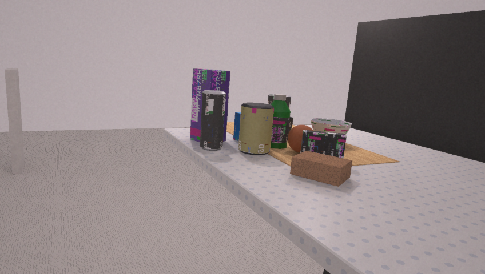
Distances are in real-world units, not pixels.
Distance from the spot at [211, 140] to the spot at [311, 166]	10 in
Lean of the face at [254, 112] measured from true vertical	0°
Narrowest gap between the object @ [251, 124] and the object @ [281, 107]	1 in
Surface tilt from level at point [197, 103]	90°
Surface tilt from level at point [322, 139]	90°
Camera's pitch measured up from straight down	78°
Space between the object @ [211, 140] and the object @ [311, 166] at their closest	8 in
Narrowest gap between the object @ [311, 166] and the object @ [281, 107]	6 in
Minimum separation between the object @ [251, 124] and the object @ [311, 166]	4 in
